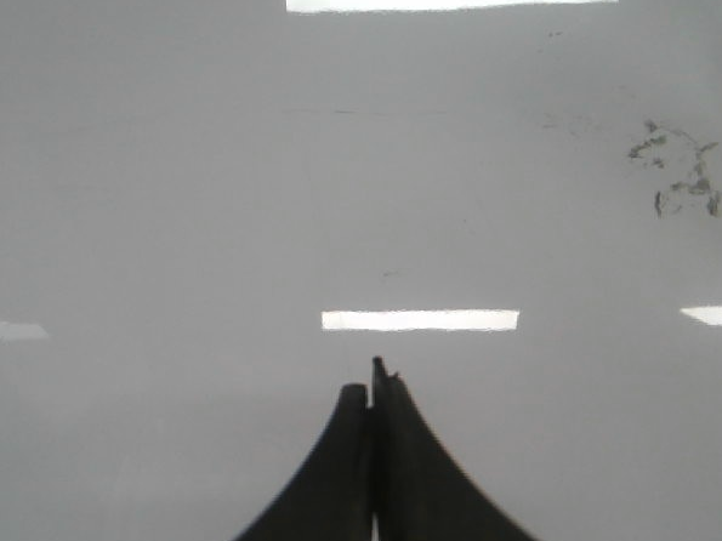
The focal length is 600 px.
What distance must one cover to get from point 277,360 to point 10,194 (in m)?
0.182

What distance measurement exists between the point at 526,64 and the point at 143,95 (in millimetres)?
226

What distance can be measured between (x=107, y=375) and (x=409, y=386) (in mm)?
166

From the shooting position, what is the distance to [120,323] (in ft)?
1.101

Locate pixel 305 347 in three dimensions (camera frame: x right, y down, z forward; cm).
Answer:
(-3.1, 4.3, 33.3)

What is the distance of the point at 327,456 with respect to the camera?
0.086 metres

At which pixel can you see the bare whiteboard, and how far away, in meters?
[164,169], 0.348 meters

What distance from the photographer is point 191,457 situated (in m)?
0.326

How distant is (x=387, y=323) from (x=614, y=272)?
0.130 meters

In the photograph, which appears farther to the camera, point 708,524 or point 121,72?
point 121,72

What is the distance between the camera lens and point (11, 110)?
1.162ft

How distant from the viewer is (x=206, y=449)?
326mm

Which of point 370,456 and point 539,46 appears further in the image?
point 539,46

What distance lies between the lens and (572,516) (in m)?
0.319

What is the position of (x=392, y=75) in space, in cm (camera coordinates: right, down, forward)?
(1.9, -11.5, 35.3)

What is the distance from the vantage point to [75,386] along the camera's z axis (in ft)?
1.086

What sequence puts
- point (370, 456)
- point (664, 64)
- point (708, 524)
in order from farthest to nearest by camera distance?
point (664, 64) > point (708, 524) > point (370, 456)

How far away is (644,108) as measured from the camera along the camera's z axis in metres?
0.347
